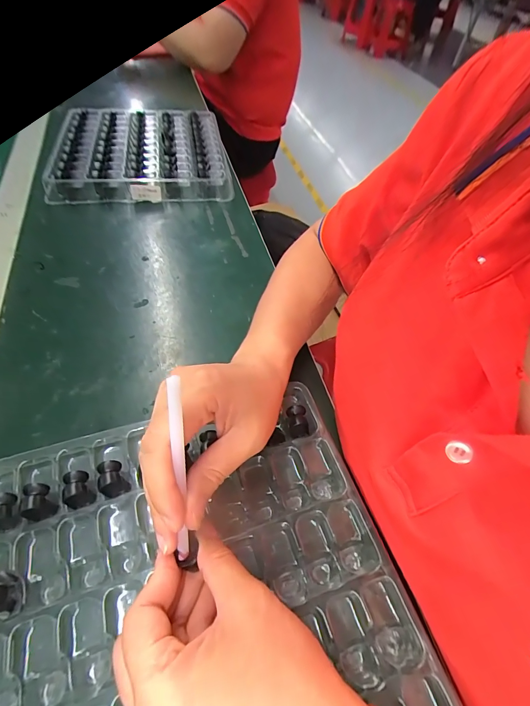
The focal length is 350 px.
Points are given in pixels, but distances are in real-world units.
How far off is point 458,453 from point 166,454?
142 millimetres

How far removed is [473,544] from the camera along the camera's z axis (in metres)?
0.161

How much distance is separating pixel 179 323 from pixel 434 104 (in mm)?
279

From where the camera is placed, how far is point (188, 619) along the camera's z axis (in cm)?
19.0

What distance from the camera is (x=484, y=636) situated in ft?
0.512

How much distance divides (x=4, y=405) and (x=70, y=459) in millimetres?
95

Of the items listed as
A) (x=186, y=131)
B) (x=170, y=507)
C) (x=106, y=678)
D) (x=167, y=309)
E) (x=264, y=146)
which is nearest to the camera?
(x=170, y=507)

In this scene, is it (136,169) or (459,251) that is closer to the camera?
(459,251)

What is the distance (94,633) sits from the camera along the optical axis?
20.6 cm

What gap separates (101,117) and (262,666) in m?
0.777

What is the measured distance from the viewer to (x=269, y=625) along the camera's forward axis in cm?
15.4

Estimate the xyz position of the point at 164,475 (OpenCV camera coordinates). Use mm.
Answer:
(-49, 60, 170)

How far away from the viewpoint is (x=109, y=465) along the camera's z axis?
0.810ft

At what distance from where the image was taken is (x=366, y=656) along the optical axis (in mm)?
210

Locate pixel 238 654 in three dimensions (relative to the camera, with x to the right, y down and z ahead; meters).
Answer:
(-0.011, 0.125, 0.144)

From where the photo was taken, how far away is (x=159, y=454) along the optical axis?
6.64 inches

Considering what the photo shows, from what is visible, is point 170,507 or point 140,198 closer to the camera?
point 170,507

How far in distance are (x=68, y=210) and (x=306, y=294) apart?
0.392m

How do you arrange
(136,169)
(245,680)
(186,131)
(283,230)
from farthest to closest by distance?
1. (283,230)
2. (186,131)
3. (136,169)
4. (245,680)

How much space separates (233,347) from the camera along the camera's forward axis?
1.186 feet

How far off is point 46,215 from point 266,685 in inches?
21.71

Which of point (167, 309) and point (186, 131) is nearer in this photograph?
point (167, 309)

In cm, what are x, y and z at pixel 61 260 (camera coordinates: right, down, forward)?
(-24.3, -11.1, 41.5)
